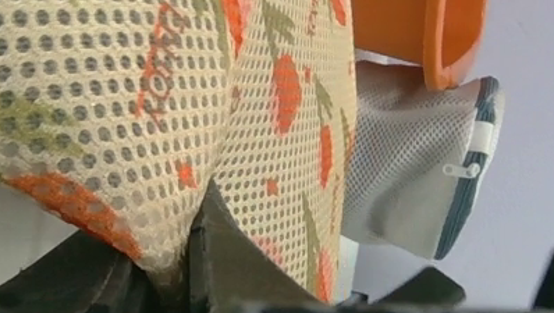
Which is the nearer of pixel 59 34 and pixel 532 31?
pixel 59 34

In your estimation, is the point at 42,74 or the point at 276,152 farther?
the point at 276,152

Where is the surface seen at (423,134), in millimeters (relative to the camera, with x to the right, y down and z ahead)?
(111, -18, 482)

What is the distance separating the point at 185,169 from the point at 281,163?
7.2cm

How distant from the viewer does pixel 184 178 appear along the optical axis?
9.9 cm

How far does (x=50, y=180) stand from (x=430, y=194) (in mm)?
430

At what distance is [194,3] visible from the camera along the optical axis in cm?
10.3

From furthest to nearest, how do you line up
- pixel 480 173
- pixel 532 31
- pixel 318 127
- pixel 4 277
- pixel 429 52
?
pixel 532 31 → pixel 480 173 → pixel 429 52 → pixel 4 277 → pixel 318 127

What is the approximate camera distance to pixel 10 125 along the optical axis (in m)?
0.078

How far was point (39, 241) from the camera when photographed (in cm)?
24.7

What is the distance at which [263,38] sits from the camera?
0.486 ft

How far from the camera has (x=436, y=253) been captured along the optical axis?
1.673ft

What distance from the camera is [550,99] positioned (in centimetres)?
75.9

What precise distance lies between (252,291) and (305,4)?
0.360 feet

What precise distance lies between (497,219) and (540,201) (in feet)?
0.172

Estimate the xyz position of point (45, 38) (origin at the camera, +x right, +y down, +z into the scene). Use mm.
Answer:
(-33, -17, 80)

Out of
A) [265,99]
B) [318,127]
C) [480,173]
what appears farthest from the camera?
[480,173]

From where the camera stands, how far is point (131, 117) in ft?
0.295

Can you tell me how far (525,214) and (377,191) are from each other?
1.107 ft

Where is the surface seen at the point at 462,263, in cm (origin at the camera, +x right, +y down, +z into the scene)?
(22.7, 13.2, 79.3)

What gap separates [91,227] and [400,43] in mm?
390

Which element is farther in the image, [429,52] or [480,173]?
[480,173]

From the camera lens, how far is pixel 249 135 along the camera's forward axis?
0.151 m
